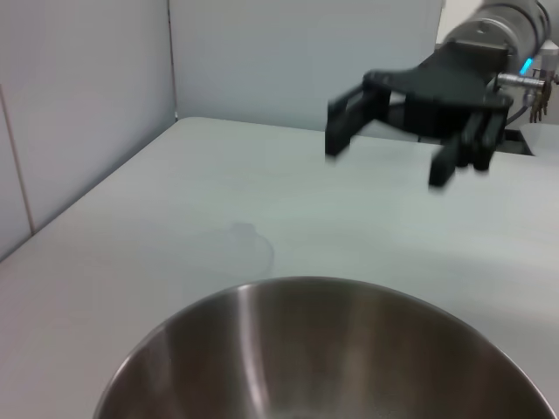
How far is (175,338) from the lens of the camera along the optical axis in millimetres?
313

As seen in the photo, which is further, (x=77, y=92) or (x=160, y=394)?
(x=77, y=92)

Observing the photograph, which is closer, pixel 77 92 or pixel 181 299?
pixel 181 299

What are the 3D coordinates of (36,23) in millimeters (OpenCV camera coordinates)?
(-228, -182, 517)

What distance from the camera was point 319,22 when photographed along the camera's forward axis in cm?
74.8

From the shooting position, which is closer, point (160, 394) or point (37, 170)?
point (160, 394)

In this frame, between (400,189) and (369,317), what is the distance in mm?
332

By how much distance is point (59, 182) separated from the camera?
59.2 centimetres

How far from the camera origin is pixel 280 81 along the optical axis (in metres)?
0.807

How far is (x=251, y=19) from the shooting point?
77.3 centimetres

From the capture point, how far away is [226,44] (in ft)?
2.631

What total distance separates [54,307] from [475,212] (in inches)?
17.64

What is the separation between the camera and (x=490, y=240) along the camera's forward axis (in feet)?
1.824

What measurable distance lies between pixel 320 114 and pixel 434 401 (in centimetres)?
55.9

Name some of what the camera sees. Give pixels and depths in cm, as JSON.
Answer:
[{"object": "bowl", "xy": [332, 349], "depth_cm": 35.3}]

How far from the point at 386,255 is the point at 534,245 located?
15.6cm

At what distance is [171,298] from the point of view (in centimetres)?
46.7

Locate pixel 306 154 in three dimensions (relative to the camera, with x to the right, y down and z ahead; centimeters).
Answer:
(4.5, -7.9, 73.6)
